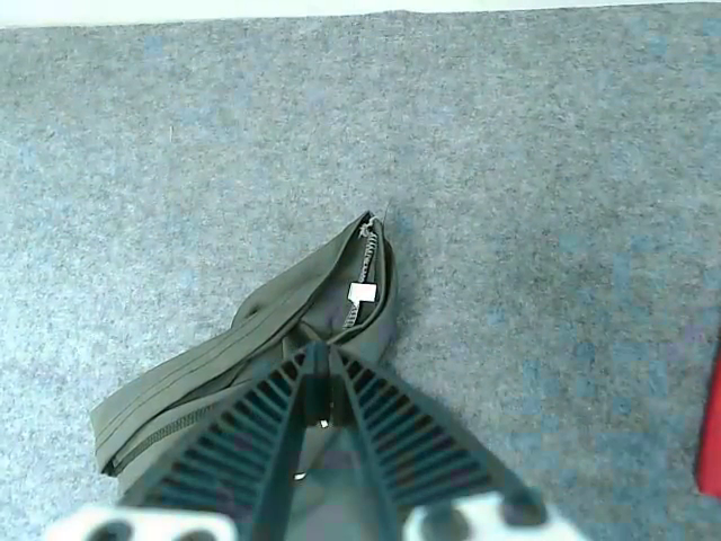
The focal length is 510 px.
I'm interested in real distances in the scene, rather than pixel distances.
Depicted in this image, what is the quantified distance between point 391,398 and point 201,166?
1.112 feet

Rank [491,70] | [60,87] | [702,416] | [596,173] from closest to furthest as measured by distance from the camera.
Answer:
1. [702,416]
2. [596,173]
3. [491,70]
4. [60,87]

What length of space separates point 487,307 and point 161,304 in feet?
0.757

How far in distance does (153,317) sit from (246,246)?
0.273 feet

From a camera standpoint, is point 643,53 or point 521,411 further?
point 643,53

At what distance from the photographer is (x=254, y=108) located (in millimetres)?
408

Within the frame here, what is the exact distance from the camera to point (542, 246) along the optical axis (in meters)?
0.343

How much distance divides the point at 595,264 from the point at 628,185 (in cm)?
6.2

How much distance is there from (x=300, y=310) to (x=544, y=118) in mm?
225

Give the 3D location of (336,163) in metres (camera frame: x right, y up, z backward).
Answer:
(-0.017, 0.081, -0.383)

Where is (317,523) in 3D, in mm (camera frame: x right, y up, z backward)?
(-22, -132, -267)

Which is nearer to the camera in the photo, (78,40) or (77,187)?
(77,187)

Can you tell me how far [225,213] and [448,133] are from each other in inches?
6.99

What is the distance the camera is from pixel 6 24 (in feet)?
1.549

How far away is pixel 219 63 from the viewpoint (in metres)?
0.426

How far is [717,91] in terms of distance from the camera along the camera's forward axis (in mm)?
358

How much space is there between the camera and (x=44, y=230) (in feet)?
1.324

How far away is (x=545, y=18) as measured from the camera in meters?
0.396

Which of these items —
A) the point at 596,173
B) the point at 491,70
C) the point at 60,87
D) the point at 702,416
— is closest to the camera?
the point at 702,416

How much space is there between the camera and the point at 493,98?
382 mm

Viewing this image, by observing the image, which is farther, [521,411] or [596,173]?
[596,173]

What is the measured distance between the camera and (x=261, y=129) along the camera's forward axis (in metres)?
0.402

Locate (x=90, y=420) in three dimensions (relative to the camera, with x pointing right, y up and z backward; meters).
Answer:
(-0.185, -0.103, -0.353)
